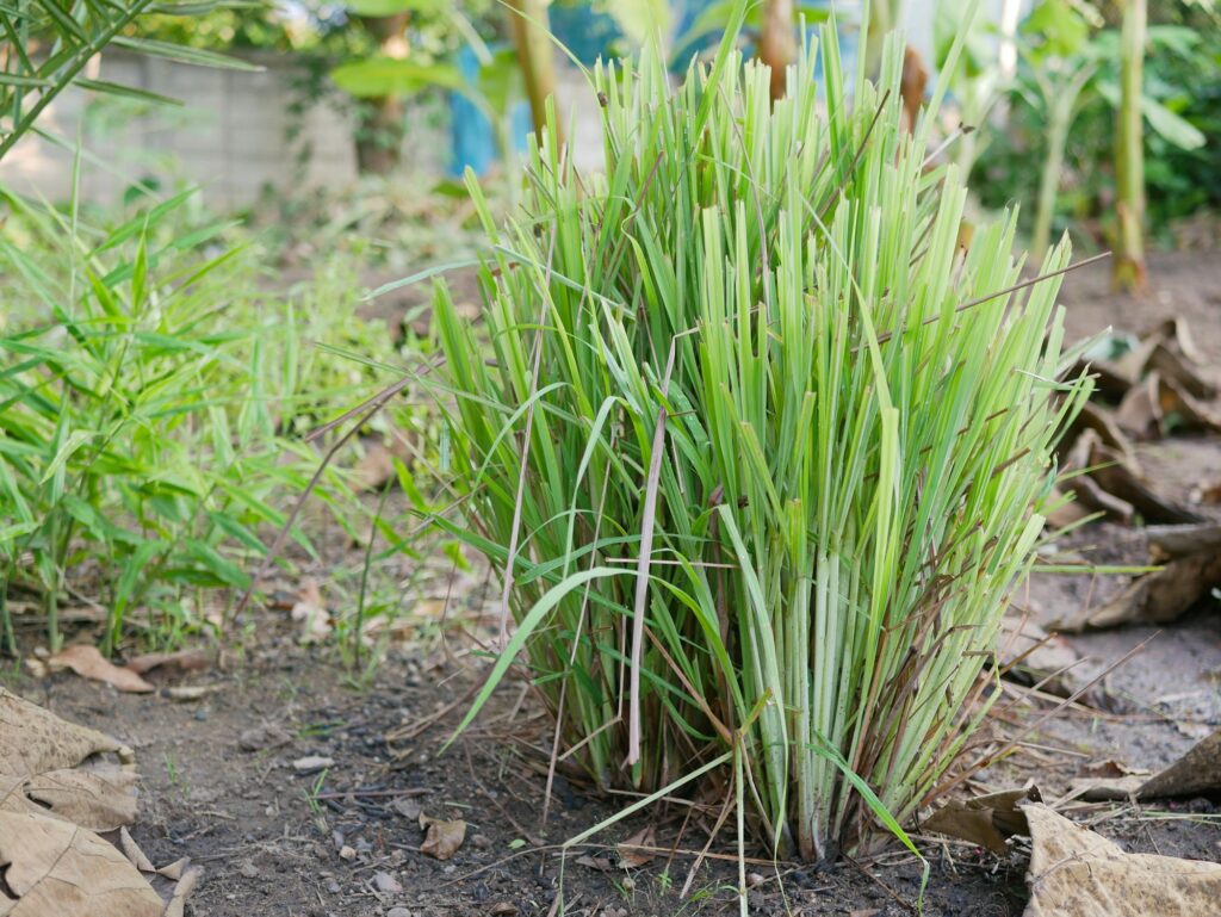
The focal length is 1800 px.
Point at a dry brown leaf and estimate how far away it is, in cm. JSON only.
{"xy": [984, 818], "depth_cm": 136.0}
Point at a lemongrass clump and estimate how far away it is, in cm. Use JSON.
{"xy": [760, 440], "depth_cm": 130.2}
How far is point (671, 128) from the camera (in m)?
1.36
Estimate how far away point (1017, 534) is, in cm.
140.9
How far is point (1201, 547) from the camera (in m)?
1.94
